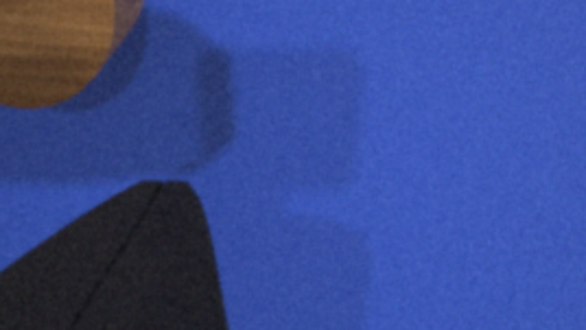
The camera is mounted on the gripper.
<question>Can you tell how far the point at (451, 226) is from the camera (cm)? Tell me briefly.</question>
<answer>The camera is 15.8 cm from the point at (451, 226).</answer>
<question>Calculate the distance from the point at (576, 298) to the point at (374, 81). In cm, please. Tell me briefly.</question>
<answer>That's roughly 11.8 cm.</answer>
<question>In this image, which is closer: the point at (374, 81) or the point at (340, 232)? Tell me briefly.</question>
<answer>It looks like the point at (374, 81) is nearer.</answer>
<question>Between the point at (368, 90) and the point at (576, 298), which is nearer the lens? Tell me briefly.</question>
<answer>Pretty sure it's the point at (368, 90).</answer>
<question>From the camera, how far is the point at (186, 86) (cm)? Tell me briefly.</question>
<answer>It's about 13.3 cm away.</answer>
<question>Kindly provide the distance between the point at (368, 90) and the point at (186, 86). In cm, please. Tell me briefly.</question>
<answer>Close to 4.5 cm.</answer>
